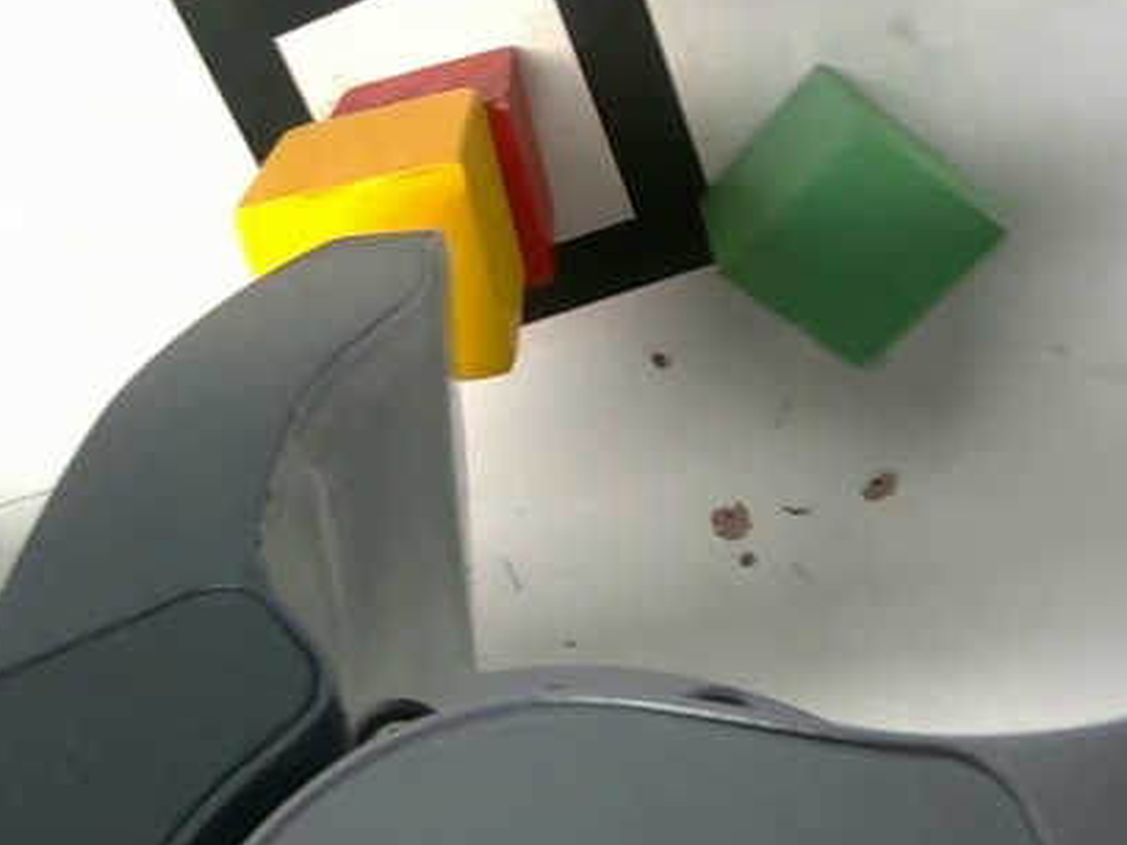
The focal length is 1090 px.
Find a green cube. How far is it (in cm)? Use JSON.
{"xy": [845, 228], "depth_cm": 21.1}
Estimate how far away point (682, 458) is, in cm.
29.1
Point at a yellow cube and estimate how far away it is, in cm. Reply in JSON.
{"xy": [416, 162], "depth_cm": 17.5}
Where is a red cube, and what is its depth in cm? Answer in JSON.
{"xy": [508, 98], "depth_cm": 20.9}
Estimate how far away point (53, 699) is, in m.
0.071
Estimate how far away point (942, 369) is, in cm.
27.0
